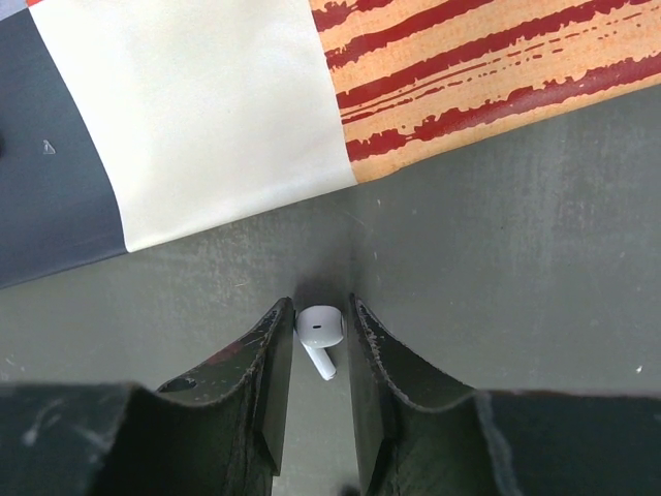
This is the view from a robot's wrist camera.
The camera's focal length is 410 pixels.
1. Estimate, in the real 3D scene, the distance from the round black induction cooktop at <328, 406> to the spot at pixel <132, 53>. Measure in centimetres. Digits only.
Not in view
2. Give the depth of the white earbud at <318, 328> relative to the camera. Measure in centimetres. Digits only.
14.4
